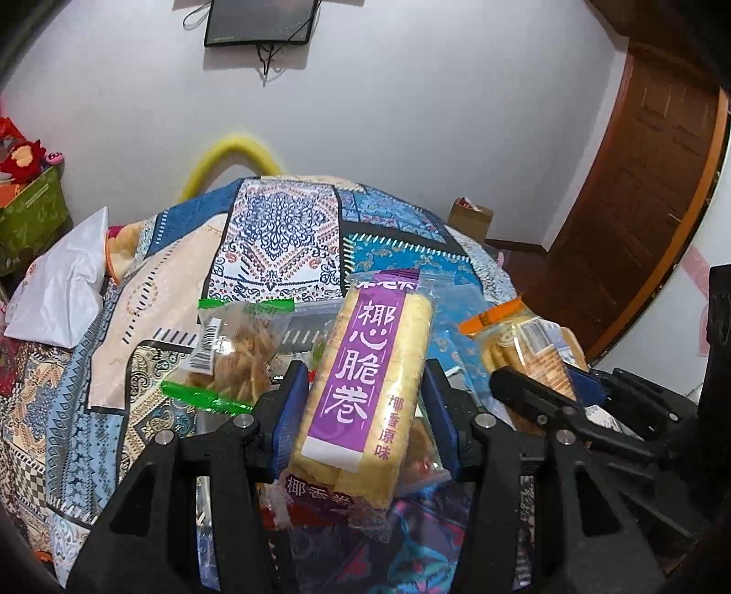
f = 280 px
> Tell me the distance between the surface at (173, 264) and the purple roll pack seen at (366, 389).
Around 33.7 cm.
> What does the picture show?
A black gripper holds a purple-labelled snack pack above a patterned bedspread with other snack packets on it, in a room with pale walls and a brown door.
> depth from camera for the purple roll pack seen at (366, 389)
Around 10.1 cm.
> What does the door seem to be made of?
It seems to be made of wood.
